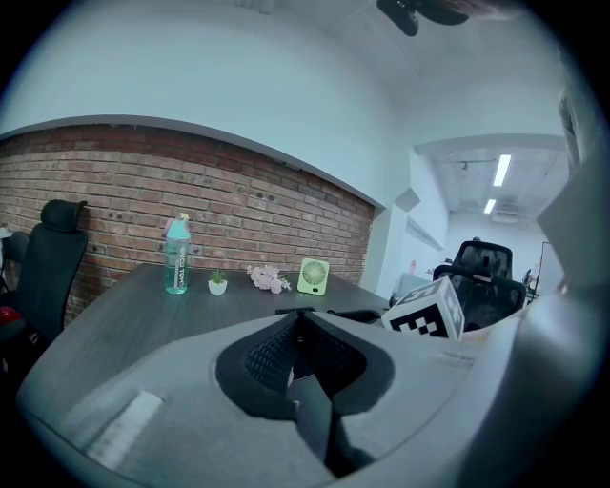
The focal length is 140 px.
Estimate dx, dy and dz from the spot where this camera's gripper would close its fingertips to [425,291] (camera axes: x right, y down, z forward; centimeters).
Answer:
(13.8, 0.6, 2.9)

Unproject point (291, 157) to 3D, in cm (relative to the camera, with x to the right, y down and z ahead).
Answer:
(-7.4, -46.7, 72.2)

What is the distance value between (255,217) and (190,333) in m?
0.642

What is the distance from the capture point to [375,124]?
41.35 inches

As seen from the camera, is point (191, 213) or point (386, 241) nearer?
point (191, 213)

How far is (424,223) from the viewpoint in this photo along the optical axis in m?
2.093

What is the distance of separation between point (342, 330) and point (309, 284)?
0.612 meters

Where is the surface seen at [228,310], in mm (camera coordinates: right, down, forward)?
(-243, 216, 403)

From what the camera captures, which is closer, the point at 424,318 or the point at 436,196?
the point at 424,318

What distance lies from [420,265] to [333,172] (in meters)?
3.038

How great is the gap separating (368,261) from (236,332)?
1471mm

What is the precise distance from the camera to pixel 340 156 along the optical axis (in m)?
0.882

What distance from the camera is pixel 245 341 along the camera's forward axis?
0.067 meters

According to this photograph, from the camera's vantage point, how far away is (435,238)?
2707 millimetres

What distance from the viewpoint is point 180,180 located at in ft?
1.802

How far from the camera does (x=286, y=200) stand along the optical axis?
0.875 meters

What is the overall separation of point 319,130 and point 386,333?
1.035 meters

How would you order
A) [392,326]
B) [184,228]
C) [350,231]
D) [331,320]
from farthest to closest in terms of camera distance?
[350,231] > [184,228] > [392,326] > [331,320]

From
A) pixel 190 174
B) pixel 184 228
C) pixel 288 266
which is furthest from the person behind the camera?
pixel 288 266

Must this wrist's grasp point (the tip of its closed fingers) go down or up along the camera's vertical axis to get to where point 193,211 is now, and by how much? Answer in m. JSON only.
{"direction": "up", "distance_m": 0.212}

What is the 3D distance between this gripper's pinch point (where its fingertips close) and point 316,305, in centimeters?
50.0

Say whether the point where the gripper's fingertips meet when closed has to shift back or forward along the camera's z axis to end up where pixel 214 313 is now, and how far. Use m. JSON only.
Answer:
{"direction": "forward", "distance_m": 0.258}

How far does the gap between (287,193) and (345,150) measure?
1.728ft

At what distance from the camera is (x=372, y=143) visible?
104.5cm

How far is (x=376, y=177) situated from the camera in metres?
1.112

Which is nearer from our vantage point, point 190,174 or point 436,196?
point 190,174

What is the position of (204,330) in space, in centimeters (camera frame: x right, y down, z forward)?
(-25.4, 22.3, 28.8)
